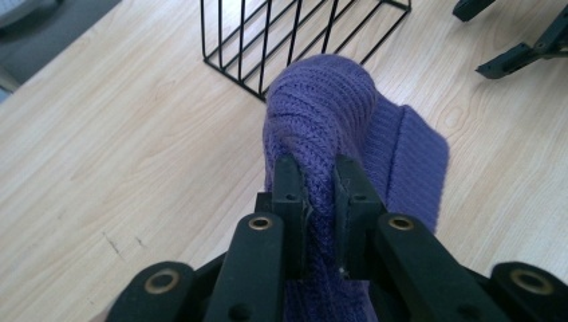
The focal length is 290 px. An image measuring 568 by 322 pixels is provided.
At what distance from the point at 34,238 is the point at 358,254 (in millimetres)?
349

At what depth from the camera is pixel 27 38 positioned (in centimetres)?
136.8

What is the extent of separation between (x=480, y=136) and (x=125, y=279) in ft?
1.14

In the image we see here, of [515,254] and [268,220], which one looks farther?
[515,254]

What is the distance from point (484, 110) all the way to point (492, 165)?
5.6cm

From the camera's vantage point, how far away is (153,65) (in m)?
0.36

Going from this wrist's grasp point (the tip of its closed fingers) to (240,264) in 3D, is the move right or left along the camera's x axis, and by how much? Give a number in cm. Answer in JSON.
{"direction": "left", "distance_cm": 1.8}

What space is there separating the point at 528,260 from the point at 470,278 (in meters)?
0.23

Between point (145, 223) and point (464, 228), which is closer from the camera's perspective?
point (464, 228)

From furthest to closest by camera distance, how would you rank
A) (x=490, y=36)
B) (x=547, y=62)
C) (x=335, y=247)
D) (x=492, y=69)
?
(x=490, y=36), (x=547, y=62), (x=492, y=69), (x=335, y=247)

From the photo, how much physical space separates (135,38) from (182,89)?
0.404 ft

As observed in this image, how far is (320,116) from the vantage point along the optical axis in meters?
0.12

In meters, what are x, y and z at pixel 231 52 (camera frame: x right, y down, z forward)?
(-0.064, -0.130, 0.348)

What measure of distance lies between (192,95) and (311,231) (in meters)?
0.28

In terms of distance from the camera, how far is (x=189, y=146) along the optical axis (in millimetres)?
306

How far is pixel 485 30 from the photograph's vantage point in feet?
1.00

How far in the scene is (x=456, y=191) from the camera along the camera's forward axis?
9.70 inches

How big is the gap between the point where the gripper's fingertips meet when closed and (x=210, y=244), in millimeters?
182

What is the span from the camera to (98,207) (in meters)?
0.29

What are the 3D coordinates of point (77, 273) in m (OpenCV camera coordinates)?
(-0.195, 0.105, 0.271)

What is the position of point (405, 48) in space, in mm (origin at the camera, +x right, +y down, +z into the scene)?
(130, -120, 310)

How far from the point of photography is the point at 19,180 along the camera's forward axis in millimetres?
322

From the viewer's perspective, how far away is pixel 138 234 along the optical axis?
0.911 feet

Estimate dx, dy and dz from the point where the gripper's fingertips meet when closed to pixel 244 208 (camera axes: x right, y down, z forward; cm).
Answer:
(-4.7, 3.6, 15.7)

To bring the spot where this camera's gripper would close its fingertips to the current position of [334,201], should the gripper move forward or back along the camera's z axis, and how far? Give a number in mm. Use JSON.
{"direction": "back", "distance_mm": 20}

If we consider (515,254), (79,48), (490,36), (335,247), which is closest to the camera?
(335,247)
